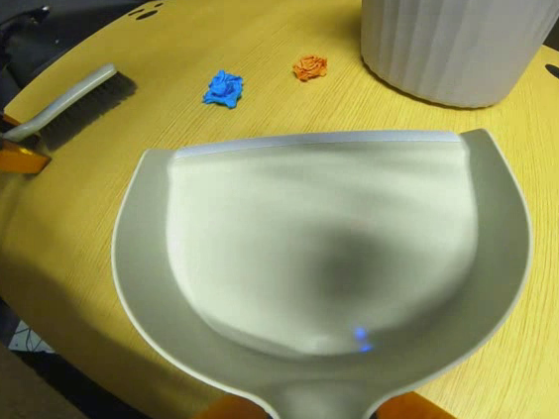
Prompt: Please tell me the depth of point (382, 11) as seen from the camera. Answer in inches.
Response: About 9.0 in from the camera.

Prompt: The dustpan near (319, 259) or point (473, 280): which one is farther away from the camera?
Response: The dustpan near (319, 259), I'd say.

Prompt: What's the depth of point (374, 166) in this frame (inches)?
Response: Roughly 6.7 in from the viewpoint.

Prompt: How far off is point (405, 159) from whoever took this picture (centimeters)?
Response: Roughly 16.7 cm.

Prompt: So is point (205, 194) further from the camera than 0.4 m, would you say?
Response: no

